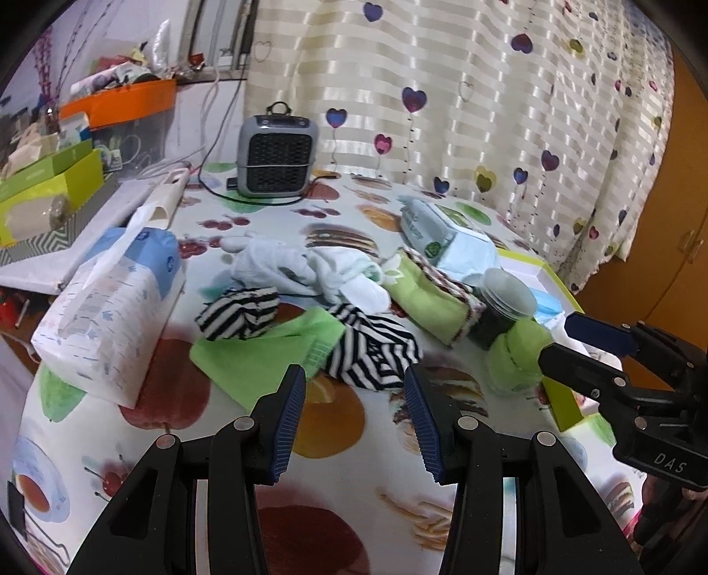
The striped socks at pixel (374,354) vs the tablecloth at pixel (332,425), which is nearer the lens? the tablecloth
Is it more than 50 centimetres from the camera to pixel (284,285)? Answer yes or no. no
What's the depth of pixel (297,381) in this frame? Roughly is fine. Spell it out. eleven centimetres
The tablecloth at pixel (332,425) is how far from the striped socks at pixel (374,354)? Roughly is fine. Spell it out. six centimetres
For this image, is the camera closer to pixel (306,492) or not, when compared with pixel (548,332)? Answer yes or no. yes
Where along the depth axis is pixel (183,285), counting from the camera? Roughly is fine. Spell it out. twenty-three centimetres
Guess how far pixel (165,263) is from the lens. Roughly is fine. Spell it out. eighteen centimetres
